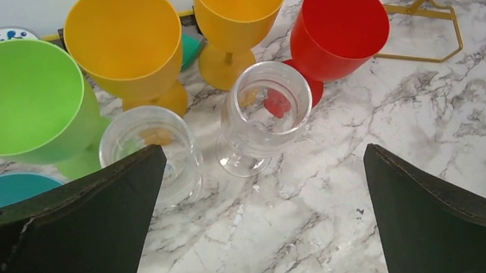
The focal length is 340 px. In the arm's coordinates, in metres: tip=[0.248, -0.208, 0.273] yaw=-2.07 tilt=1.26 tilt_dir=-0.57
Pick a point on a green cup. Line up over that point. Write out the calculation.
Green cup: pixel (35, 101)
Going straight down, the gripper lands at: (225, 208)
Offset right in the image: about -0.171 m
Offset up in the image: about 0.073 m
Image right, in the arm's axes = (cos(yaw), sin(yaw)) = (cos(-2.07), sin(-2.07)) = (-0.479, -0.878)
Image up, in the arm's axes = (-sin(yaw), cos(yaw)) = (0.878, -0.479)
Move = offset right * image right + offset up * image up = -0.171 * (-0.479, -0.878) + 0.073 * (0.878, -0.479) = (0.146, 0.115) m
Target = tip + move = (0.248, -0.208) + (0.146, 0.115) = (0.394, -0.093) m
Length of the move = sqrt(0.146^2 + 0.115^2) = 0.186 m
Lined up to begin with (within 0.02 m)? 0.186 >= 0.02, so no
